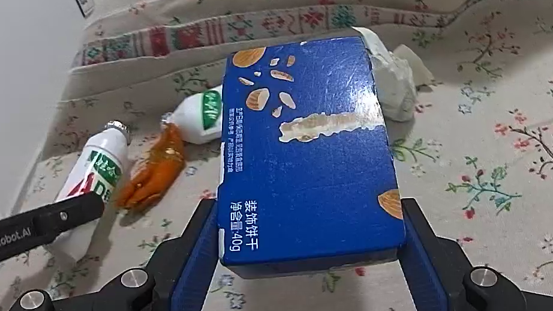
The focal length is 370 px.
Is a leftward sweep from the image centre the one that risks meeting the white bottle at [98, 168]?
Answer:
yes
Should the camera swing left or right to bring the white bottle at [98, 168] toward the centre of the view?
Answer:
left
